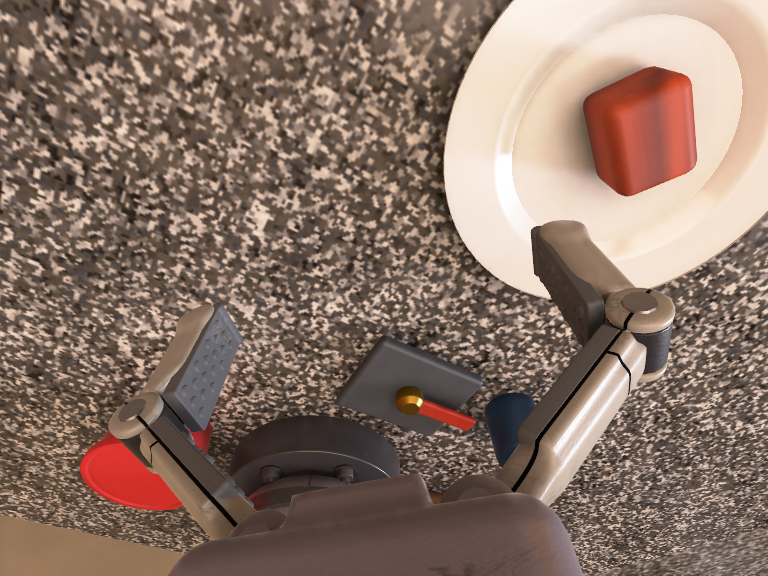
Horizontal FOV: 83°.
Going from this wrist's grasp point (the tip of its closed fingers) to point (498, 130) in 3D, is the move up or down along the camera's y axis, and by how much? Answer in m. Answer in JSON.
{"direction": "up", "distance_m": 0.106}

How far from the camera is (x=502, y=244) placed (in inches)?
13.43

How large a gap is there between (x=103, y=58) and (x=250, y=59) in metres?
0.093

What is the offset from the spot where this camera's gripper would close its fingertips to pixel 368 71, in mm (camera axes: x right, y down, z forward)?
(-8, -141, 154)

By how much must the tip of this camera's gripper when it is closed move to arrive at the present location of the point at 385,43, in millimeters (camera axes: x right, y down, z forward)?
(3, -154, 145)

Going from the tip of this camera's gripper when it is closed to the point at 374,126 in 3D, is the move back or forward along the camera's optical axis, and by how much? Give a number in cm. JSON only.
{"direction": "forward", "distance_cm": 17.3}

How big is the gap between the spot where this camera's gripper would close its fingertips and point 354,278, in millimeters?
247

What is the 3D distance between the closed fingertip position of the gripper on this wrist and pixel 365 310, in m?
0.267

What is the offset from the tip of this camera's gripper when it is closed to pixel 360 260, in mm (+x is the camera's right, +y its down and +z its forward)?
(-17, -22, 235)

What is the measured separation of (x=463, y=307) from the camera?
0.396m

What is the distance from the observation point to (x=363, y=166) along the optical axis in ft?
1.047

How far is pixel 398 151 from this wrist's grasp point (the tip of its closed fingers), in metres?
0.209

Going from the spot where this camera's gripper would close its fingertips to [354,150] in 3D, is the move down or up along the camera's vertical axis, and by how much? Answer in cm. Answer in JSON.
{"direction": "up", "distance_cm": 9.8}

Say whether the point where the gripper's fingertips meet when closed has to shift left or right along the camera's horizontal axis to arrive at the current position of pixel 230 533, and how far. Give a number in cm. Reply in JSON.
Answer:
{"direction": "left", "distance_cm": 2.2}

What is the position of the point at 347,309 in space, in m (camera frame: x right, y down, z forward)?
(-0.033, 0.020, 0.394)

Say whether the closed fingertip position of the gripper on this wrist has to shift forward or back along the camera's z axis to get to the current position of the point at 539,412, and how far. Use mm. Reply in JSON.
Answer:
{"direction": "back", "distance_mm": 57}

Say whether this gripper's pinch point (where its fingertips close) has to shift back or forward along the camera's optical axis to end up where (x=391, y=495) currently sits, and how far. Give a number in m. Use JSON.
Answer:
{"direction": "back", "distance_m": 0.069}

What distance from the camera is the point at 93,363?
16.65 inches

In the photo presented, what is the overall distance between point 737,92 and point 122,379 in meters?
0.568

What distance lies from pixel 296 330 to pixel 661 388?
1.285 feet
